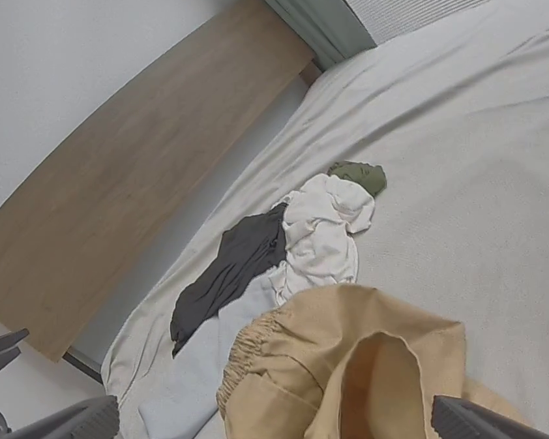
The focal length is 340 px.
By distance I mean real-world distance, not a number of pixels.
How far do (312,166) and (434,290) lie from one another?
48.8cm

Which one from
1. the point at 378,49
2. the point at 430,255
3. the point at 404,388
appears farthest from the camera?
the point at 378,49

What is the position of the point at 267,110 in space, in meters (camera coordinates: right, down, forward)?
(-0.031, -0.444, 1.352)

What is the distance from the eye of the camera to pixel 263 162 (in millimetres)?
1059

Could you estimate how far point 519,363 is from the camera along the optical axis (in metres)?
0.234

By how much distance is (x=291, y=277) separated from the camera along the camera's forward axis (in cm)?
51.6

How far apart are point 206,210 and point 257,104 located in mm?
438

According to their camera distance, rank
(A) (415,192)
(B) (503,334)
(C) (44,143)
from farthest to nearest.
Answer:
(C) (44,143)
(A) (415,192)
(B) (503,334)

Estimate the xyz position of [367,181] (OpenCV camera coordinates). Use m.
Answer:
(0.155, -0.064, 0.556)

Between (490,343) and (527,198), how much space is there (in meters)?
0.179

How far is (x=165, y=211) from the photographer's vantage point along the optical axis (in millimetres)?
1018

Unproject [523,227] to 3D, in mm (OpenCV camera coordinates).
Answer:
(270, 7, 316)

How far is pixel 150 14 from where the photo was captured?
1111 millimetres

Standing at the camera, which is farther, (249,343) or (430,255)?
(430,255)

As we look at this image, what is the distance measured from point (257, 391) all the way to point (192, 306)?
1.327ft

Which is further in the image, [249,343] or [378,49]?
[378,49]

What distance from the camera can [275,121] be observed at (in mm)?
1370

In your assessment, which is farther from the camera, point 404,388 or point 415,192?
point 415,192

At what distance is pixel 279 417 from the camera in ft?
0.813

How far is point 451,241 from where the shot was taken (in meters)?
0.381

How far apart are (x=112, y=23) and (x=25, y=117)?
1.486 ft

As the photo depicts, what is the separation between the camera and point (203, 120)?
43.81 inches

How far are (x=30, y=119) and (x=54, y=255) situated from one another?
42.8 cm
